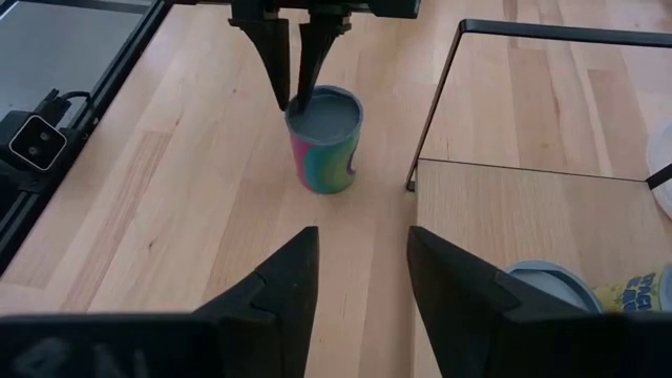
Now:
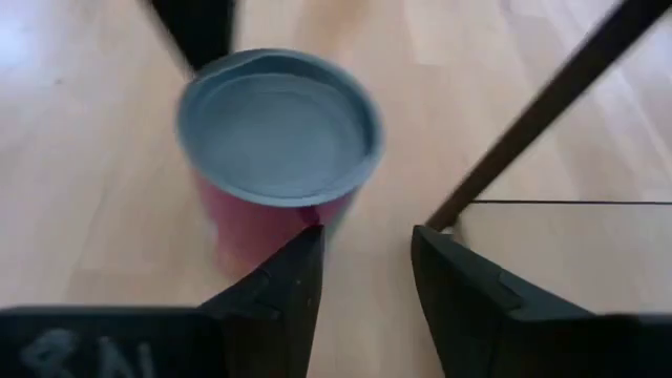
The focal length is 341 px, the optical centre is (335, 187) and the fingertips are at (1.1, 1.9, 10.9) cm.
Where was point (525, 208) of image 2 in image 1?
[450, 166]
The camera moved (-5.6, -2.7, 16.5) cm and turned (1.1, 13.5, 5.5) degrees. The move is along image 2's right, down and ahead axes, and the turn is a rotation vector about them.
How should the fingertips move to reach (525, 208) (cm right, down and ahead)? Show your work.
Match in image 1: (450, 166)
Lens distortion: small
Without the rotation = (450, 166) rotated by (-1.1, -13.5, -5.5) degrees = (364, 167)
Parallax in x = 364 - 525 = -161 px
Pixels from centre = 364 - 335 = 29 px
Depth = (focal length * move right - pixels from centre * move ahead) / parallax = (341 * (-5.6) - 29 * 16.5) / (-161) = (-1909.6 - 478.5) / (-161) = -2388.1 / (-161) = 14.8 cm
Right of the camera = (x - centre x) * depth / focal length = (525 - 335) * 14.8 / 341 = 8.2 cm
Down from the camera = (y - centre y) * depth / focal length = (208 - 187) * 14.8 / 341 = 0.9 cm
Offset = (right, down, depth) - fingertips = (8.2, 0.9, 14.8) - (1.1, 1.9, 10.9) = (7.1, -1.0, 3.9) cm
If I closed now, would that point be between the fingertips? no
